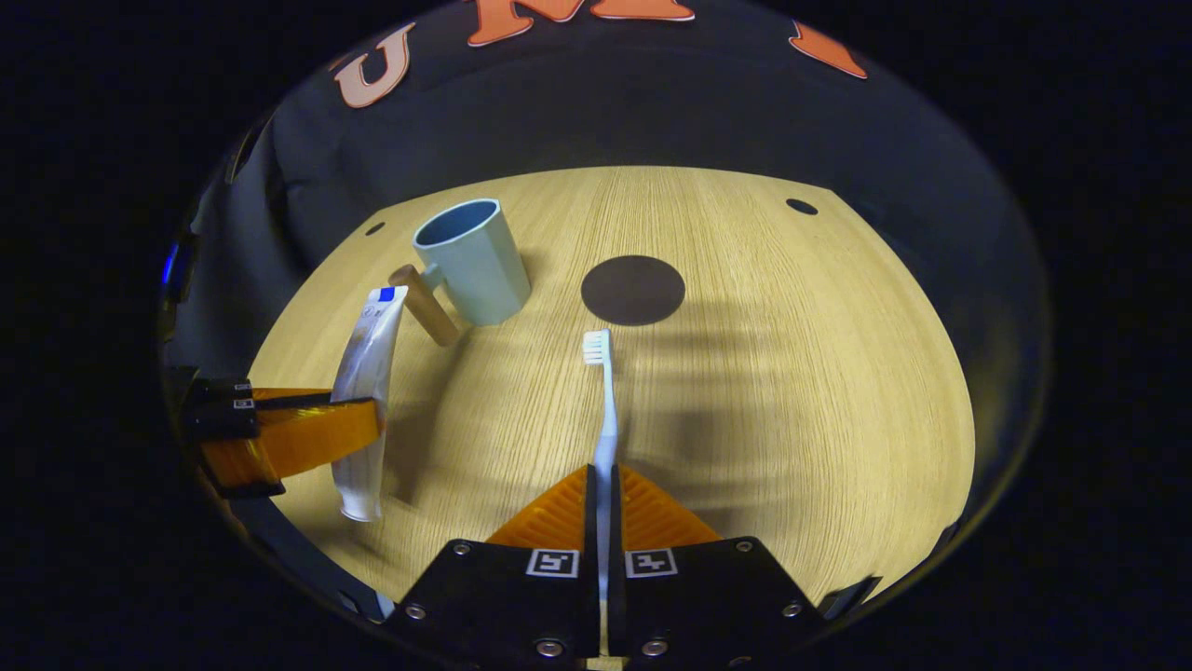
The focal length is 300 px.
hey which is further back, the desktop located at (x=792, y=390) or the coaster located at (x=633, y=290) coaster
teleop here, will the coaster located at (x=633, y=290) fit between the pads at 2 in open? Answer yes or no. No.
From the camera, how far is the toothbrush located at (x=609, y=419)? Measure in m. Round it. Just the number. 0.16
